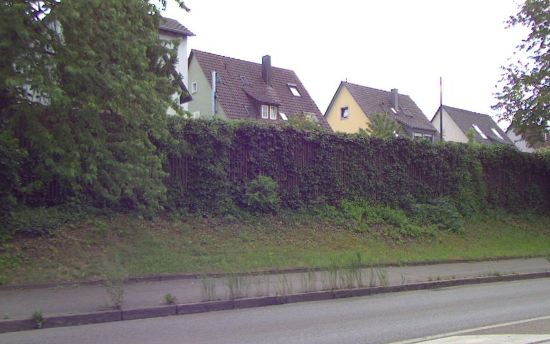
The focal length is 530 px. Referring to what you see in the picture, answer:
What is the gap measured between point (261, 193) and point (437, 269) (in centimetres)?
570

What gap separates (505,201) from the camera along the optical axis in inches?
1015

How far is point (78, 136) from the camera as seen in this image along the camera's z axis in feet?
33.2

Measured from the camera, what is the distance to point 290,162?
18.2 metres

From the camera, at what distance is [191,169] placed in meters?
16.0

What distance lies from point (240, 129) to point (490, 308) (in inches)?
411

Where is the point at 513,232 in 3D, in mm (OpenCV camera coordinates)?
(9592, 2399, 21833)

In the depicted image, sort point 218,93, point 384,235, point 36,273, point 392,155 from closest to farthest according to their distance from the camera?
point 36,273
point 384,235
point 392,155
point 218,93

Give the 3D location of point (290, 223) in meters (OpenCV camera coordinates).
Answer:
(0.46, 1.54, 16.27)

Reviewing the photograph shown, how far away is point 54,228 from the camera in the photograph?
11.9m

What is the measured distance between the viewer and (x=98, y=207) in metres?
13.8

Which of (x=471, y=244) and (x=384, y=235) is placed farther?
(x=471, y=244)

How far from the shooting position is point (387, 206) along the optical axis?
786 inches

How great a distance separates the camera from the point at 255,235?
48.8ft

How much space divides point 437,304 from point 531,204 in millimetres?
20681

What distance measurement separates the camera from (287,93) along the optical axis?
4435 cm

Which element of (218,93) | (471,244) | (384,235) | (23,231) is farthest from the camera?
(218,93)

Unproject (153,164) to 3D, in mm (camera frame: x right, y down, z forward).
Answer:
(-2950, -177, 12659)

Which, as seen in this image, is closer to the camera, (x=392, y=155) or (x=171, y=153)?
(x=171, y=153)

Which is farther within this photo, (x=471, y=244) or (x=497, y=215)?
(x=497, y=215)

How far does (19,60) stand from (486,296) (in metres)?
9.13

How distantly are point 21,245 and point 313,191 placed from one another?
34.1ft

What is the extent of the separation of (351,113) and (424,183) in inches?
1180
